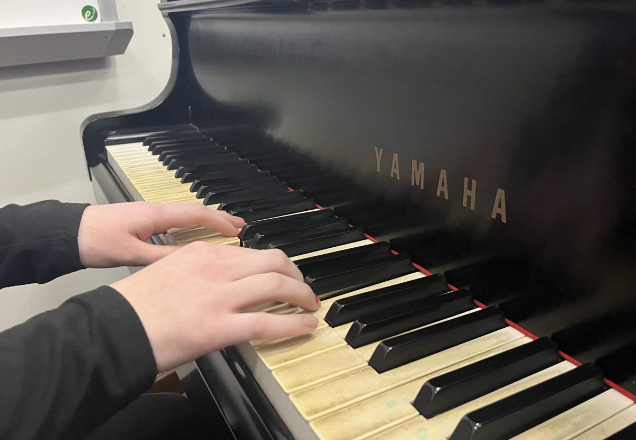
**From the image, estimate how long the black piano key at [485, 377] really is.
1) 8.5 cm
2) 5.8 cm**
1

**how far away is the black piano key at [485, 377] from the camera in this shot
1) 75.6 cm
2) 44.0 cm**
2

